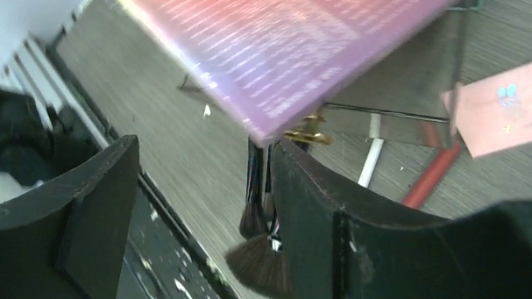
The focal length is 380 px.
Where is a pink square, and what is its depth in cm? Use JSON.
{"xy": [522, 107], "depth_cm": 25.7}
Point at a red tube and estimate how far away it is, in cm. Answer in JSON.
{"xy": [432, 175], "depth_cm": 27.3}
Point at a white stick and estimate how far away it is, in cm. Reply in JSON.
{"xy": [376, 147], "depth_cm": 30.5}
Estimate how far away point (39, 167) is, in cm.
38.7
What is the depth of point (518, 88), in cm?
26.2
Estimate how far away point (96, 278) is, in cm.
9.4
